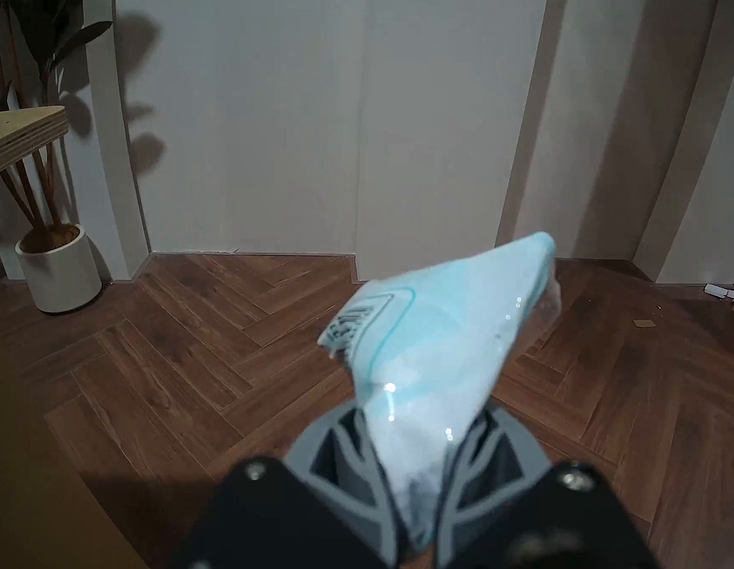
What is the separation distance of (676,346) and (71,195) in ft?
6.758

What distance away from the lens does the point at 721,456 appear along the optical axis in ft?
2.816

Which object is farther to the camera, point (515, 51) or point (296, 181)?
point (296, 181)

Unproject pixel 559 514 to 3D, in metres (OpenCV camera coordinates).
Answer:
(0.032, 0.039, 0.063)

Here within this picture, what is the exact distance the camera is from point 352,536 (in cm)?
6.4

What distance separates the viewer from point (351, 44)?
1.248 meters

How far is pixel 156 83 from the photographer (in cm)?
128.3

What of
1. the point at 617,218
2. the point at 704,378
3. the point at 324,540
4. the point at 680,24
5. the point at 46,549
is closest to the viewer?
the point at 324,540

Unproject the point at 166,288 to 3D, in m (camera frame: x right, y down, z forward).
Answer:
(-0.676, 0.013, 1.400)

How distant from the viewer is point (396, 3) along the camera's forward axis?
3.394 feet

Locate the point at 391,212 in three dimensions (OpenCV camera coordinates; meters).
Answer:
(0.077, -0.240, 1.368)

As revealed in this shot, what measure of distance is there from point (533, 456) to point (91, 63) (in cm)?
147.1

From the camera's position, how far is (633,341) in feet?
4.112

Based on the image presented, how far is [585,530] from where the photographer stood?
0.195 feet

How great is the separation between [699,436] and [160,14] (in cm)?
197.4

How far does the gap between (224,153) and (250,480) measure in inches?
59.23

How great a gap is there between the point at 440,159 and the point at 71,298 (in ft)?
4.035

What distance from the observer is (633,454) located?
884 millimetres

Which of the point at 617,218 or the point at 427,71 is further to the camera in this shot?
the point at 617,218

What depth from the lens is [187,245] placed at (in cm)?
160.1

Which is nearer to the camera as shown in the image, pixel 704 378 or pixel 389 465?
pixel 389 465

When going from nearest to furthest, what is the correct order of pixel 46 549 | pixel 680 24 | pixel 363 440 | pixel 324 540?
pixel 324 540
pixel 363 440
pixel 46 549
pixel 680 24

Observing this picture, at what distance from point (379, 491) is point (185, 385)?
109.7 cm
